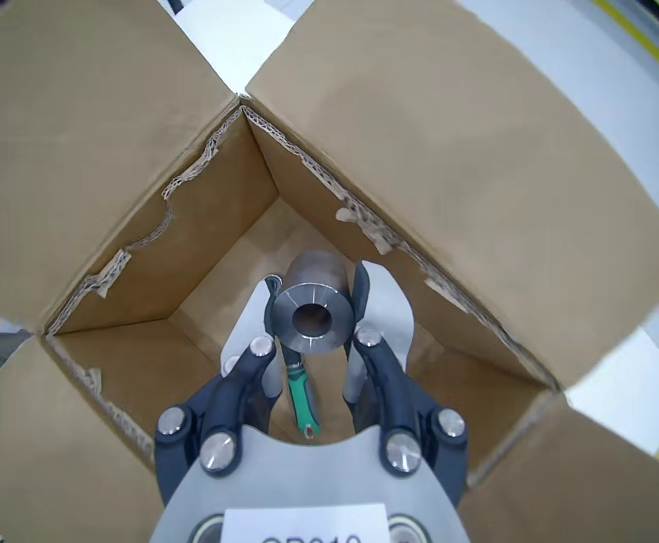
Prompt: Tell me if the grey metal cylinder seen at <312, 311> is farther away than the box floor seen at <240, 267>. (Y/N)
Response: N

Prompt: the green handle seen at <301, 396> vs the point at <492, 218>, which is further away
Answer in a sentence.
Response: Depth comparison of the green handle seen at <301, 396> and the point at <492, 218>: the farther is the green handle seen at <301, 396>.

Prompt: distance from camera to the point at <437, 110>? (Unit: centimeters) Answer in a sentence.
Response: The point at <437, 110> appears at a camera distance of 14.8 cm.

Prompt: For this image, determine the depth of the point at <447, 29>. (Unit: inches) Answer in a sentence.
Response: The point at <447, 29> appears at a camera distance of 5.6 in.

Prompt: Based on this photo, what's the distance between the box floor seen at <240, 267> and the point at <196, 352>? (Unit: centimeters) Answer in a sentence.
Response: From the box floor seen at <240, 267> to the point at <196, 352> it is 11.7 cm.

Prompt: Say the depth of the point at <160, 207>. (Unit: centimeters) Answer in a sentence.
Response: The distance from the camera to the point at <160, 207> is 18.6 cm.

